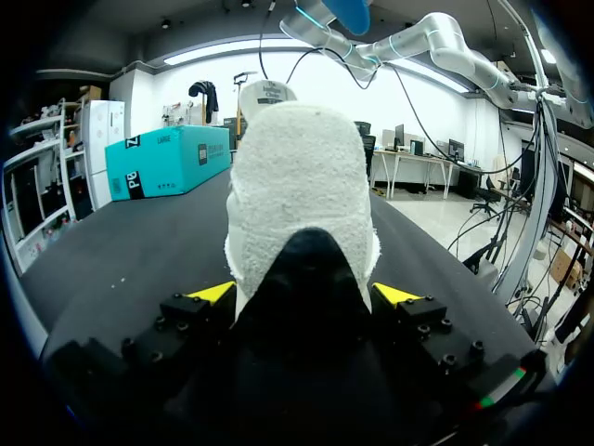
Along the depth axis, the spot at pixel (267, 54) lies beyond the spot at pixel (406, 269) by 88.6 in.
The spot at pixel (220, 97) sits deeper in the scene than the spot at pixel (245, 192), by 101.5 in.
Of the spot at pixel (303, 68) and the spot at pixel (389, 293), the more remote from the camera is the spot at pixel (303, 68).
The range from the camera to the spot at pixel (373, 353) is 3.2 in.
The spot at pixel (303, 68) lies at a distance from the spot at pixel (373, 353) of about 140.2 in.
